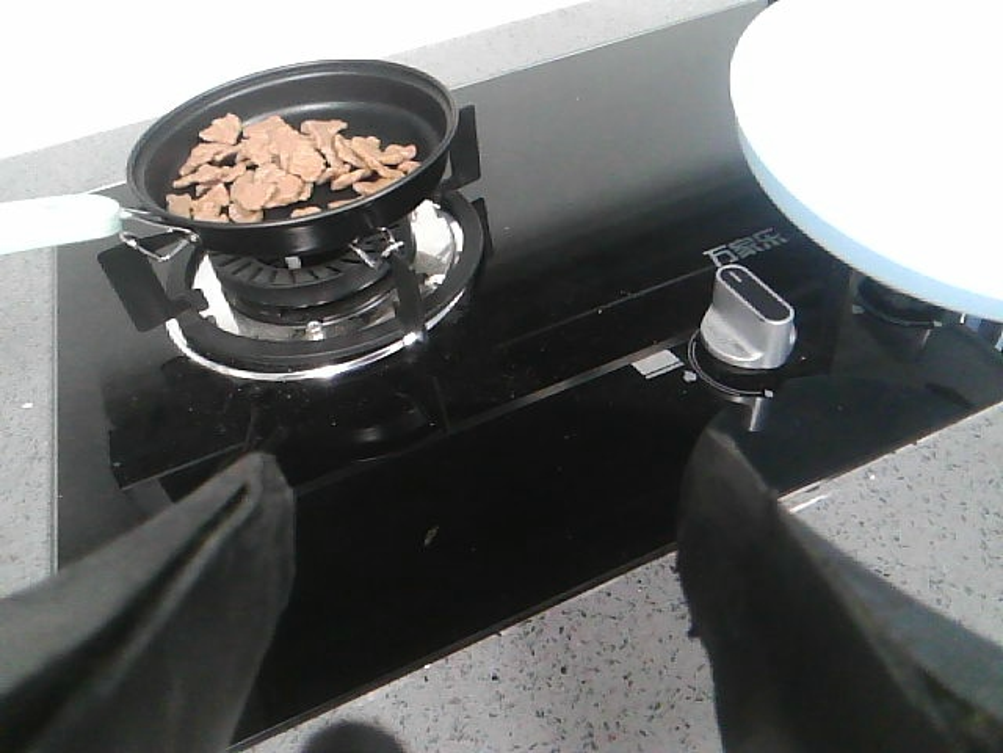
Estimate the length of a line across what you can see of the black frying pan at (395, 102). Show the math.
True span: about 15.4 cm
Edge pixels: (140, 199), (457, 120)
Apparent span = sqrt((457 - 140)^2 + (199 - 120)^2) = 327 px
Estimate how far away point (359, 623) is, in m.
0.289
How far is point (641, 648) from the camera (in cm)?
27.5
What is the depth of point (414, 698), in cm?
27.0
